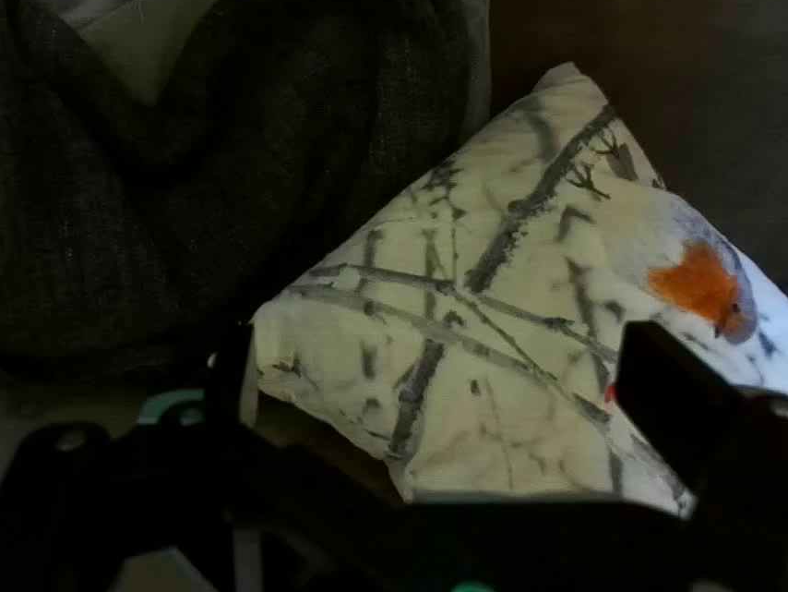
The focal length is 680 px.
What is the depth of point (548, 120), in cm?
58.6
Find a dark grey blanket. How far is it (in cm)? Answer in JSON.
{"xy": [53, 224], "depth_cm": 59.0}
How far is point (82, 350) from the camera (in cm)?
63.7
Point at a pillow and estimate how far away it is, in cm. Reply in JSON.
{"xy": [438, 342], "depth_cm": 50.7}
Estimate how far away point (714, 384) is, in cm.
12.6
